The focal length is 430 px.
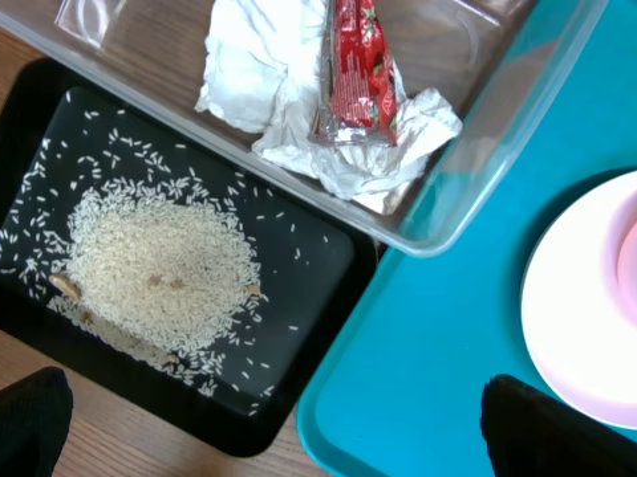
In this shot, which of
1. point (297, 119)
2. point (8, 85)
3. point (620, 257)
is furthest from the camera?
point (620, 257)

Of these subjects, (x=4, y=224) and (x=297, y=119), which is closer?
(x=297, y=119)

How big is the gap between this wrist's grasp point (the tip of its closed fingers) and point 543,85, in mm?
198

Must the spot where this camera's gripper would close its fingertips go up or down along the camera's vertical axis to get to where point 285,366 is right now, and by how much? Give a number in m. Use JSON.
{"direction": "down", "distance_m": 0.065}

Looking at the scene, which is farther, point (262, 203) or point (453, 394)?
point (453, 394)

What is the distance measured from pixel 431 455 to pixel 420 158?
0.232 metres

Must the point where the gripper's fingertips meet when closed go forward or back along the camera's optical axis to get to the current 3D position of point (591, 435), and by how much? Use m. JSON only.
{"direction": "back", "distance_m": 0.024}

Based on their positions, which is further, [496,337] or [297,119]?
[496,337]

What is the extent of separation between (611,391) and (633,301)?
7.0 cm

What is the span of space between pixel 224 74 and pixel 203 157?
60 millimetres

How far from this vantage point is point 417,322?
334 millimetres

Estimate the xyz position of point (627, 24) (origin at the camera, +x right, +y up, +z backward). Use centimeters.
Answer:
(21.2, 14.8, -31.7)

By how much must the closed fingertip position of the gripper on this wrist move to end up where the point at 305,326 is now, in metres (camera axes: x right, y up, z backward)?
(0.000, -0.033, -0.235)

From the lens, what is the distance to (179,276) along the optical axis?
1.044ft

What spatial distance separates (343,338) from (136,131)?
0.720ft

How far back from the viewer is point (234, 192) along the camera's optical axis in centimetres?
31.5

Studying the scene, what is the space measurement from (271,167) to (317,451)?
8.87 inches

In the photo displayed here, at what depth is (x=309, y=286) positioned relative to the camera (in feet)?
1.070

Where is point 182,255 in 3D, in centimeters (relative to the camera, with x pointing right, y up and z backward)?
(-10.3, -1.2, -31.7)

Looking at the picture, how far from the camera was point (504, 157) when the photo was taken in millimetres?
209

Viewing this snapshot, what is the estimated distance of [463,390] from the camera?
1.119 ft

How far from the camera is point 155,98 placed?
1.005 ft

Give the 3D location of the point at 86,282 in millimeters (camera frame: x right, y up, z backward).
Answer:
(-178, -34, -316)

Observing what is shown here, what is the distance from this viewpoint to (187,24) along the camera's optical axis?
30.2 centimetres

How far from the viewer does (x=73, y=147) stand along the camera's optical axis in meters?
0.306

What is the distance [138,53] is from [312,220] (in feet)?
0.578

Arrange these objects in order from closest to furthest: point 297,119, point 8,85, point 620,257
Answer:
point 297,119, point 8,85, point 620,257
